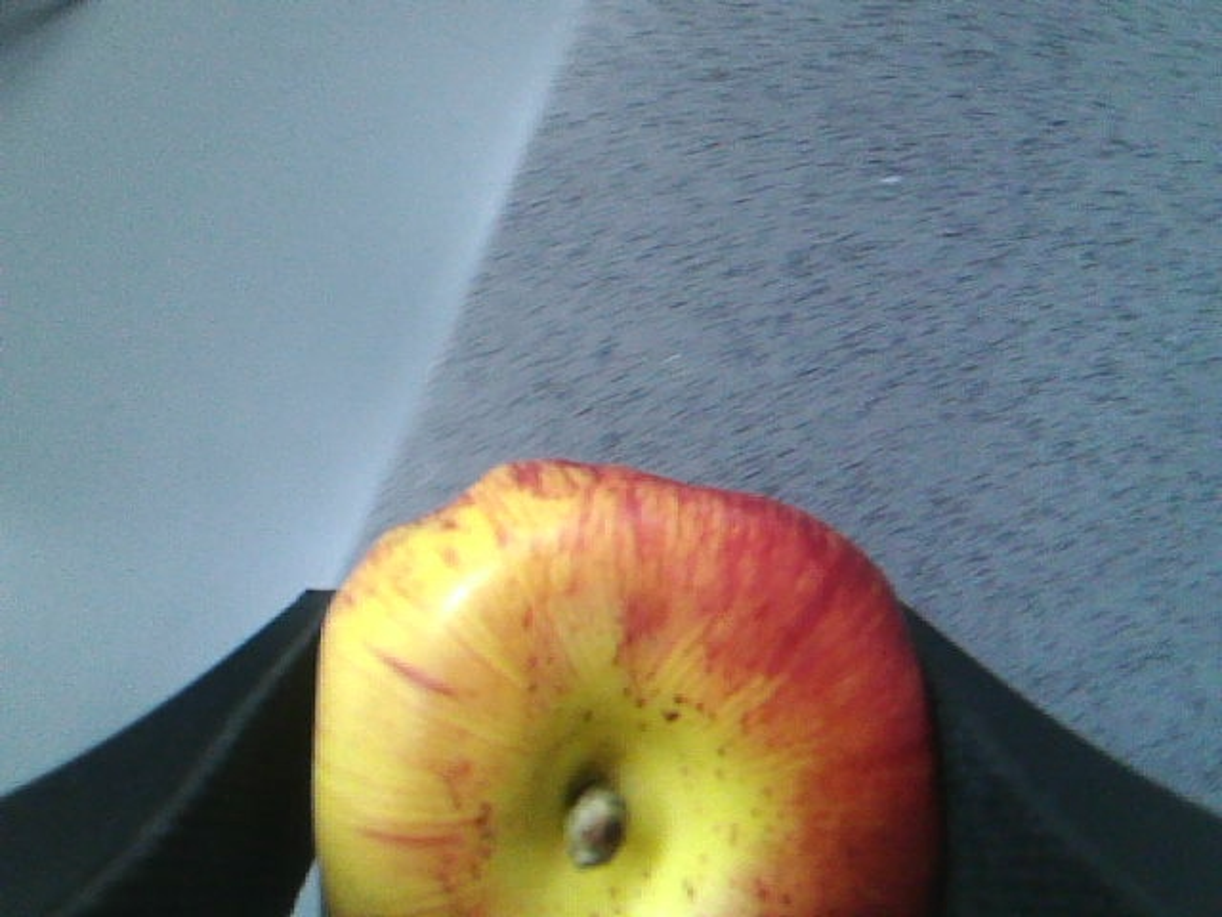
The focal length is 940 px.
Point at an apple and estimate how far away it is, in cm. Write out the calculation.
Pixel: (617, 688)
Edge pixels: (319, 688), (923, 688)
Size in pixels = 923 − 319 = 604 px
True size ≈ 5.9 cm
Distance from the camera = focal length × true size ÷ size in pixels = 940 × 5.9 ÷ 604 = 9.2 cm
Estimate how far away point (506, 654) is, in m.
0.087
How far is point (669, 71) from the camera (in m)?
0.362
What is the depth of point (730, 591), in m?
0.090
